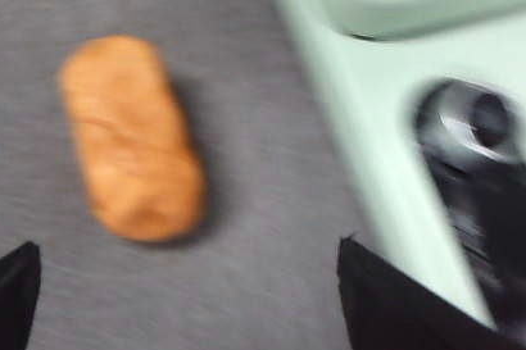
The distance between the lens and the orange-brown potato is 0.25 m.
The lateral move that lines the hand up with the orange-brown potato is 0.02 m to the left.
